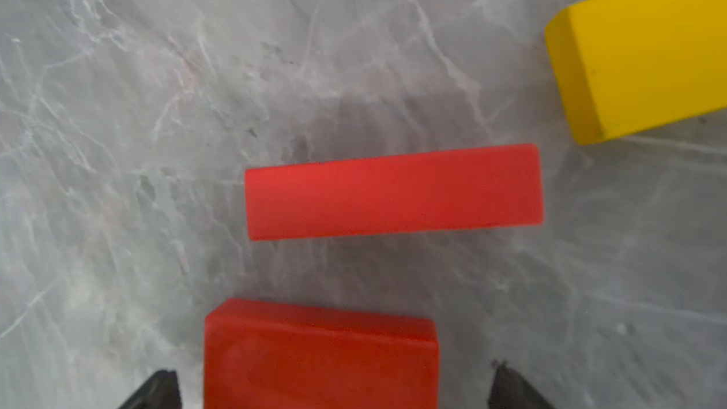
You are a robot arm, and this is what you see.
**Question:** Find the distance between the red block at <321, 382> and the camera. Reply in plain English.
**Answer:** Roughly 95 mm.

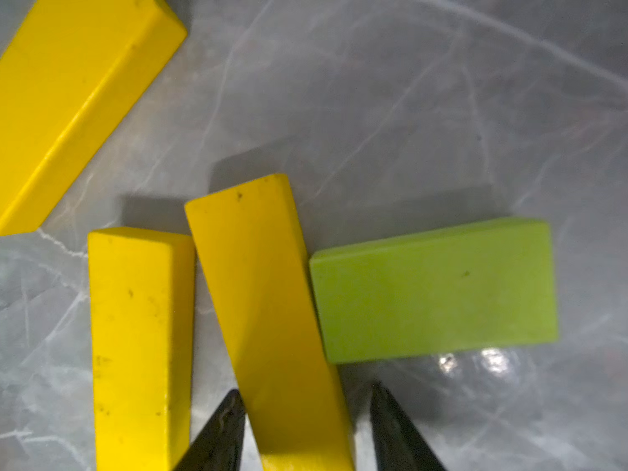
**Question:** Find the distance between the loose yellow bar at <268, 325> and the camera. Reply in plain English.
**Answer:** Roughly 82 mm.

